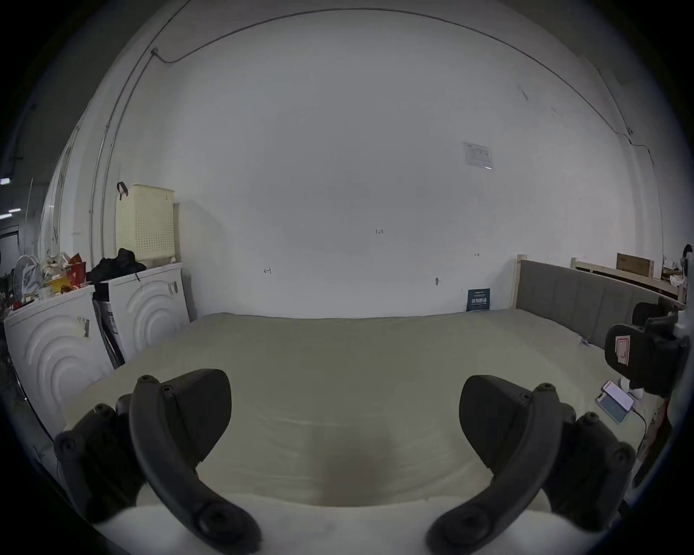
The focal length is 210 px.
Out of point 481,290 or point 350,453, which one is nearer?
point 350,453

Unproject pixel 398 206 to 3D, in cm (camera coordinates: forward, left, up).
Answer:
(105.8, -28.0, 39.5)

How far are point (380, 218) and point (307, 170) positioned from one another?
19.42 inches

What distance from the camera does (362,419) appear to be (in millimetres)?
415

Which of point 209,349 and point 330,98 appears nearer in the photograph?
point 209,349

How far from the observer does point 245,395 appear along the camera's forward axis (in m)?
0.476

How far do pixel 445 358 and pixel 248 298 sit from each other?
1110 millimetres

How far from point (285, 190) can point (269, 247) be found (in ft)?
1.120

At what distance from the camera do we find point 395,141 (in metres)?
0.982

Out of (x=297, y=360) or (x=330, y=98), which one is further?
(x=330, y=98)

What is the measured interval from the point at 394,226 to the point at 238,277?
973 millimetres

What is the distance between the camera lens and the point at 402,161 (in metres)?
1.007

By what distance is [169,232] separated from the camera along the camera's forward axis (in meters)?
0.989

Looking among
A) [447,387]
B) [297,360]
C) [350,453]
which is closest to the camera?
[350,453]

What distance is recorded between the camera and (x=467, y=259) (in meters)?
1.100

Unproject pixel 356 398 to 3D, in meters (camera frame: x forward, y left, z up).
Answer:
(0.491, -0.025, -0.324)

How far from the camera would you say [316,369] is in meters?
0.631

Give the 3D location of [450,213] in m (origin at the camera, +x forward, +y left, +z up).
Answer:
(1.056, -0.596, 0.378)

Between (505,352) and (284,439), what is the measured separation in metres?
0.794

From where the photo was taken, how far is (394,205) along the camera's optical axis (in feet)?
3.469

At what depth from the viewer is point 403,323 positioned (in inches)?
39.07

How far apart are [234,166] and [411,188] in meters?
1.074

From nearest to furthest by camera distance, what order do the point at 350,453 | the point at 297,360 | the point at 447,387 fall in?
1. the point at 350,453
2. the point at 447,387
3. the point at 297,360
